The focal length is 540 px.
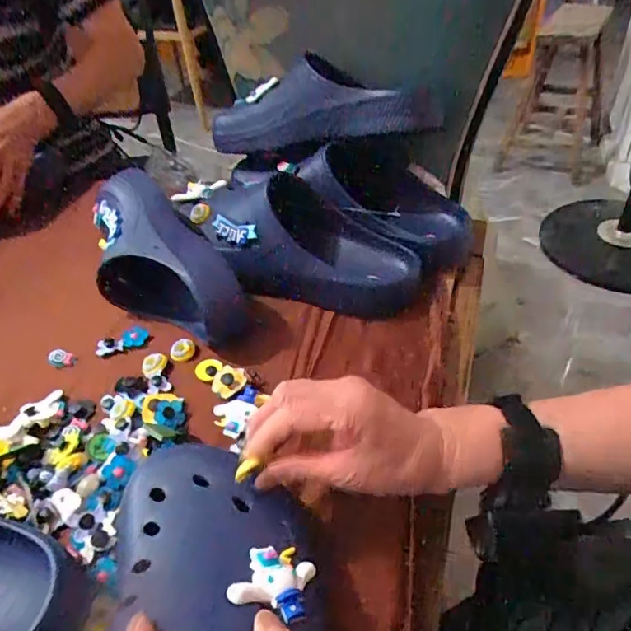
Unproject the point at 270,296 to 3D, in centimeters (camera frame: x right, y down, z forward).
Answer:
(-4.6, -2.0, 54.9)

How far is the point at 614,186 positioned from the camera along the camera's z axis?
1583 mm

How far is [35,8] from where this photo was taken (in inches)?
33.16

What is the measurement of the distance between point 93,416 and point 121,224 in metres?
0.186

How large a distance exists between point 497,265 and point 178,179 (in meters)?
0.813

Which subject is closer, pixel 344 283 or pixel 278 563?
pixel 278 563

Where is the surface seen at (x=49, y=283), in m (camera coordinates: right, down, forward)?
(-0.302, -0.036, 0.607)

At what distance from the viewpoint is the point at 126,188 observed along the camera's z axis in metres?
0.548

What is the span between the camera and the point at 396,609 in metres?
0.342

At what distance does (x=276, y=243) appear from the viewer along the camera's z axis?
0.534 metres

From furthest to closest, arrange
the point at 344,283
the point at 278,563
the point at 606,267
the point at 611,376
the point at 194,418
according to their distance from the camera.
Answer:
the point at 606,267, the point at 611,376, the point at 344,283, the point at 194,418, the point at 278,563

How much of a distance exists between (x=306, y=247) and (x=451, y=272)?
5.96 inches

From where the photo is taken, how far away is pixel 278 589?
11.27 inches

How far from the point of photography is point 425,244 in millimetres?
558

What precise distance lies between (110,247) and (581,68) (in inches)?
71.73

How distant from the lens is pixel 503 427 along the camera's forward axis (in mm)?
345

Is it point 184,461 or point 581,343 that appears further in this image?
point 581,343

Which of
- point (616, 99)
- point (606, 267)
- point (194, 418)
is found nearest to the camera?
point (194, 418)

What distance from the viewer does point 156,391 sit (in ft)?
1.573

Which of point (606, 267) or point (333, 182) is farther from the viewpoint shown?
point (606, 267)

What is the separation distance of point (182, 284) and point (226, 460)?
0.201 meters

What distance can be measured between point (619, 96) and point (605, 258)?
30.69 inches

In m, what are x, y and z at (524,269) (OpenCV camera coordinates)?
(0.536, -0.118, 1.381)
